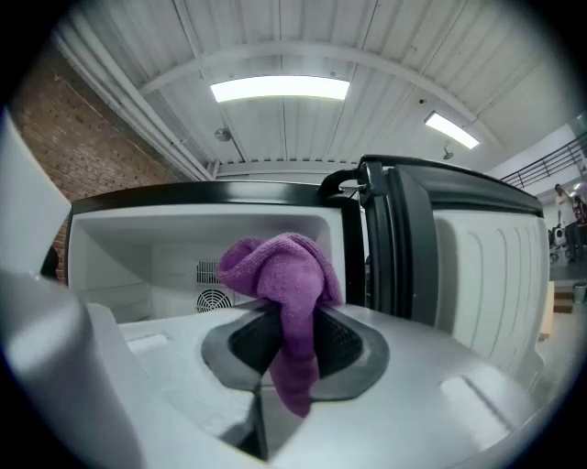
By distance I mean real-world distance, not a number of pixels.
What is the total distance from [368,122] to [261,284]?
7.279 ft

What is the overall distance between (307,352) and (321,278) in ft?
0.22

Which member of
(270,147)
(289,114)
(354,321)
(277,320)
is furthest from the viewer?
(270,147)

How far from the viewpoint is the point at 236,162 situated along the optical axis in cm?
229.0

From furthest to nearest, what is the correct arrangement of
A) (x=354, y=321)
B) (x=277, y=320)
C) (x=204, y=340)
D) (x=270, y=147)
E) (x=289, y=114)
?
(x=270, y=147)
(x=289, y=114)
(x=277, y=320)
(x=354, y=321)
(x=204, y=340)

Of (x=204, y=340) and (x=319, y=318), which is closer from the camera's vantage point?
(x=204, y=340)

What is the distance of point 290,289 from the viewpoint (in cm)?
8.8

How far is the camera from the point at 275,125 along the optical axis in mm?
1557

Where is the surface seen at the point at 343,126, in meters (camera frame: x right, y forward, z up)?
(0.629, 1.568, 1.409)

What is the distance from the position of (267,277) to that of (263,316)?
0.090 ft

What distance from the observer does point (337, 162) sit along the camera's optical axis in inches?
93.63

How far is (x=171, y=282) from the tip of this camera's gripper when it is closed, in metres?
0.28

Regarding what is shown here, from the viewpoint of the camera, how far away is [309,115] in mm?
1421

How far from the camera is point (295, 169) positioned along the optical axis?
2353 millimetres

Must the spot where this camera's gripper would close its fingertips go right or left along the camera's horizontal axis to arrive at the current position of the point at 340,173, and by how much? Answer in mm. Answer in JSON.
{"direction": "right", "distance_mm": 36}

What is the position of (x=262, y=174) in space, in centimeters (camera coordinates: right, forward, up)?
(-63.7, 243.0, 104.6)

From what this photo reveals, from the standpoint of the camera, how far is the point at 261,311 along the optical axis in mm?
75

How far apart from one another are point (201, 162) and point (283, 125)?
1570 millimetres

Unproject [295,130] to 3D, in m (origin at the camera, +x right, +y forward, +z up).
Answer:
(-0.018, 1.667, 1.383)

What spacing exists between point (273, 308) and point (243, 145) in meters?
2.42

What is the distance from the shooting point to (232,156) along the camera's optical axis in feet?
6.90

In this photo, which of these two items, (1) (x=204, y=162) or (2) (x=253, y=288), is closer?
(2) (x=253, y=288)

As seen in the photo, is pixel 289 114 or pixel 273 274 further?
pixel 289 114

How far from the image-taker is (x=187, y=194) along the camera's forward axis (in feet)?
0.28

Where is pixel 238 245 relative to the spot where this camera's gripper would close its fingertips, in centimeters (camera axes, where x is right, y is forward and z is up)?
(-4.1, 0.1, 4.0)

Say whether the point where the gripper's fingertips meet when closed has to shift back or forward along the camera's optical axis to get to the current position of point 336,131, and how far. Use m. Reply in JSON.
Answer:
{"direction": "forward", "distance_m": 1.552}
